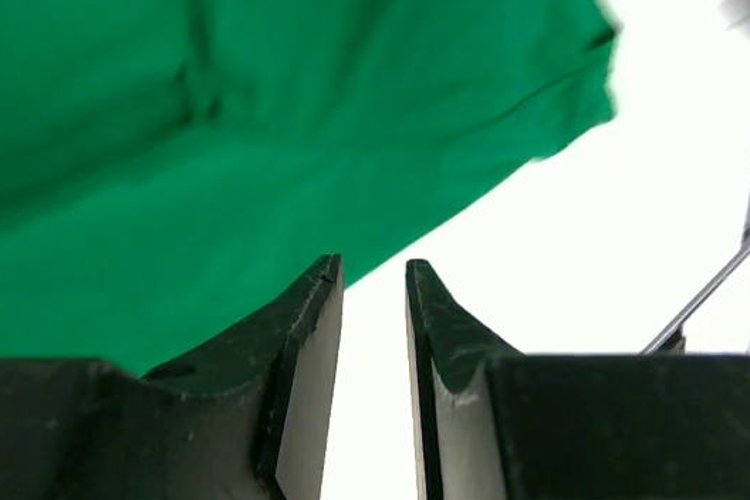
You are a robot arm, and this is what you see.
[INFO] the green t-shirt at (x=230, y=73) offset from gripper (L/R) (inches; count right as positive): -2
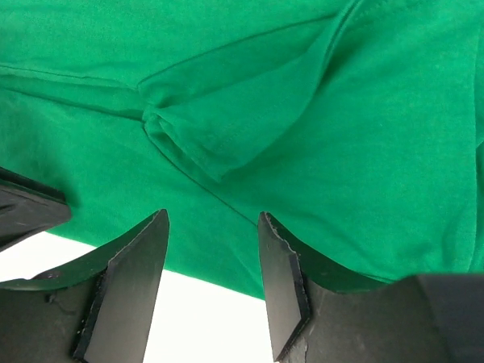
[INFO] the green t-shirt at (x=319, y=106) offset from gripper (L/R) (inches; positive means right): 2
